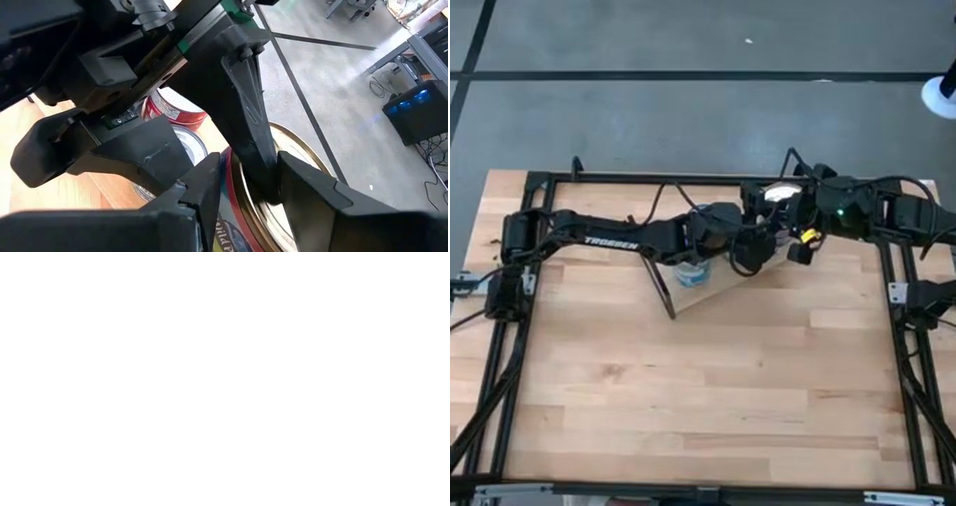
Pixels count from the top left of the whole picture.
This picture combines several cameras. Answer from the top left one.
**Are the gripper fingertips closer than 24 centimetres to the red-labelled tin near 171,108?
A) Yes
B) No**
A)

**How far does the hand have to reach forward to get level with the gold lid near 294,142?
A) 3.5 centimetres
B) 12.1 centimetres
C) 6.5 centimetres
D) 1.9 centimetres**
A)

**Could you tell me how far to the left or right the gold lid near 294,142 is from the fingers?
A) left 3.4 centimetres
B) right 3.4 centimetres**
B)

